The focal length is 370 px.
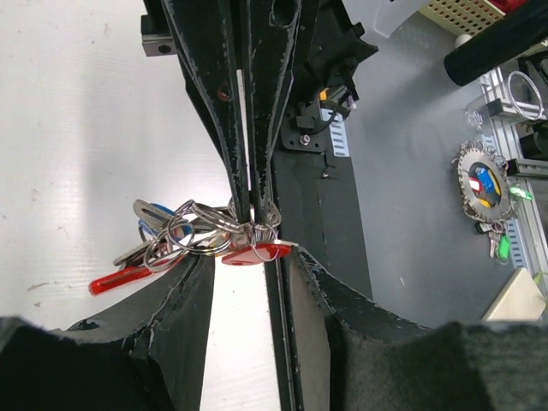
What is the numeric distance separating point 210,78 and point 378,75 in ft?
1.84

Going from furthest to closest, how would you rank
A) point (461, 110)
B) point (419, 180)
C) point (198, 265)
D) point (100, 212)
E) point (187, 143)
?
1. point (461, 110)
2. point (419, 180)
3. point (187, 143)
4. point (100, 212)
5. point (198, 265)

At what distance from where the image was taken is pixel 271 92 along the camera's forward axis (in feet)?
0.42

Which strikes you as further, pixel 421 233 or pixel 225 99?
pixel 421 233

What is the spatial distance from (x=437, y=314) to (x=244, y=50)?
0.54 metres

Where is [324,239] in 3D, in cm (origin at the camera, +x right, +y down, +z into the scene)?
(6.5, 4.4, 48.6)

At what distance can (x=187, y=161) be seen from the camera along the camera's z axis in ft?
1.39

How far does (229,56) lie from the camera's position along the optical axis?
12.4cm

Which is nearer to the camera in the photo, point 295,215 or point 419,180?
point 295,215

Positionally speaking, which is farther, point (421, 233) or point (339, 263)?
point (421, 233)

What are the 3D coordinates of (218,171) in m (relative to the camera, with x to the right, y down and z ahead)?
(-0.066, -0.040, 0.439)

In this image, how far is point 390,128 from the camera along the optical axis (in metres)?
0.60

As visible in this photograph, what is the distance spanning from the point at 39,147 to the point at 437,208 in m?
0.56

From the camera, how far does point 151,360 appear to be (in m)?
0.06

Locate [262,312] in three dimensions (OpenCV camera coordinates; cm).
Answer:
(-1.4, 12.1, 42.1)

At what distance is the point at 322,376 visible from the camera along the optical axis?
0.08 metres

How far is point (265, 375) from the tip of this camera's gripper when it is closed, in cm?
30.5

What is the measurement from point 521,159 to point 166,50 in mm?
757

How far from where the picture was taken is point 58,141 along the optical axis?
0.36 meters

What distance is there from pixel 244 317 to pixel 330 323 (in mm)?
351

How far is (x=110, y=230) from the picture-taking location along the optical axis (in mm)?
365

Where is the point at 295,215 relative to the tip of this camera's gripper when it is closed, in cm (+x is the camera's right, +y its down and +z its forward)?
(3.6, -0.7, 32.7)

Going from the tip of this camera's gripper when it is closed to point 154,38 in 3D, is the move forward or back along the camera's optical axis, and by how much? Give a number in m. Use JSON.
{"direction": "forward", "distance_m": 0.022}

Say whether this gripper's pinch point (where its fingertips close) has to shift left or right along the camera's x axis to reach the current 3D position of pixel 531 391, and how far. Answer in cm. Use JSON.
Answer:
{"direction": "right", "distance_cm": 3.0}

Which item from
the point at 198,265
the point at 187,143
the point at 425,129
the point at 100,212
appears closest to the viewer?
the point at 198,265

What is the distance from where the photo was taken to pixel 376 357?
45mm

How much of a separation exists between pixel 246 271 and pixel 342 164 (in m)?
0.21
